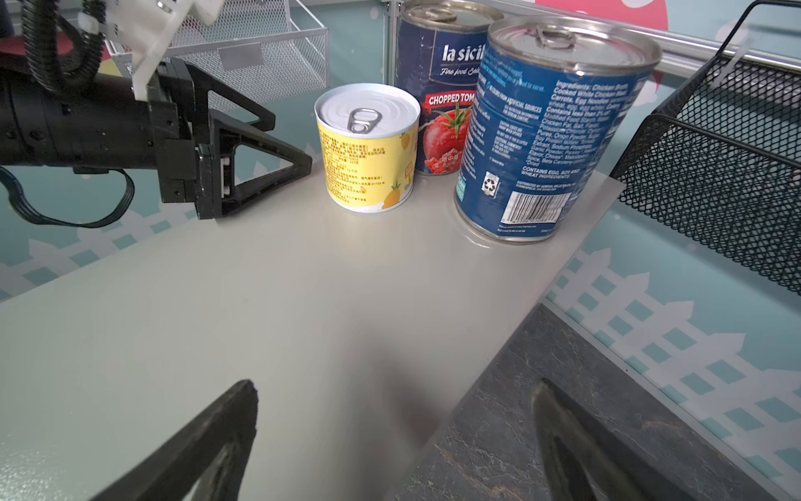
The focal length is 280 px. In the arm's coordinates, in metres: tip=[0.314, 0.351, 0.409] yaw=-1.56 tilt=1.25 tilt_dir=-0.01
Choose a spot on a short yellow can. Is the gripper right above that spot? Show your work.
Short yellow can: at (368, 147)
Going straight down, the gripper lands at: (385, 435)
Offset right in the picture ≈ -0.014 m
Offset up in the picture ≈ 0.135 m
Picture right, in the arm's axes = (cos(yaw), sin(yaw)) = (cos(-1.56), sin(-1.56)) = (0.011, -1.000)
Picture up, in the arm's axes = (-sin(yaw), cos(yaw)) = (1.000, 0.011)
Move = offset right × picture right + offset up × picture up = -0.014 × (0.011, -1.000) + 0.135 × (1.000, 0.011) = (0.135, 0.015) m
Goal = tip + move = (0.314, 0.351) + (0.135, 0.015) = (0.449, 0.366) m
Distance to move = √(0.135² + 0.015²) = 0.136 m
Lined up (within 0.02 m)? 0.136 ≥ 0.02, so no
